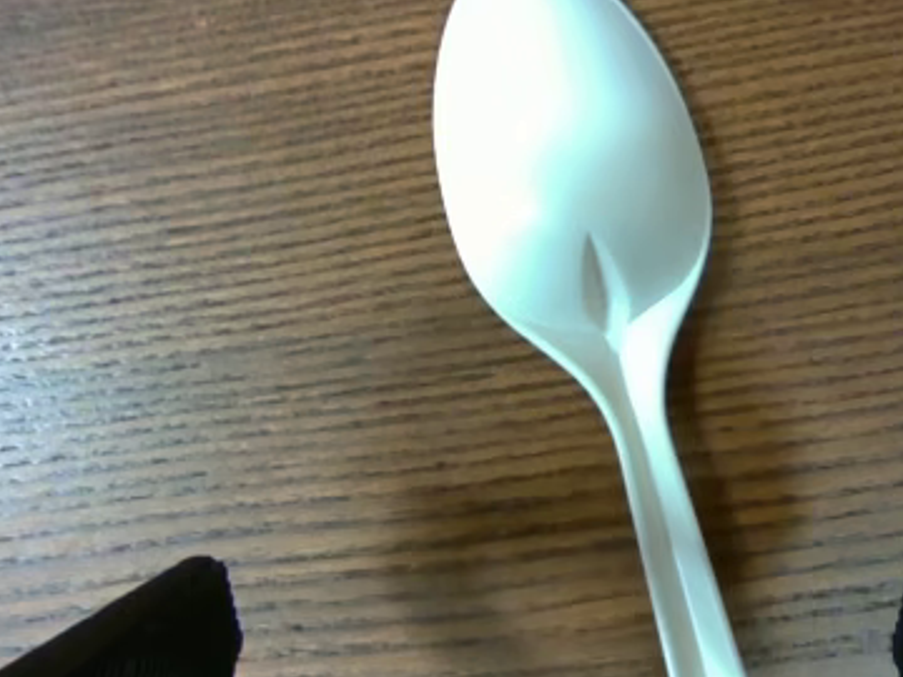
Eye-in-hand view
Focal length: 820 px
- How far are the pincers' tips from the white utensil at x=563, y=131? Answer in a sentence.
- Measured from the fingertips, the white utensil at x=563, y=131 is 6.2 centimeters away.
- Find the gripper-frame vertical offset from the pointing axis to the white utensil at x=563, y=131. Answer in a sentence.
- In the gripper frame, the vertical correction needed to align with the white utensil at x=563, y=131 is 4.5 centimeters up.
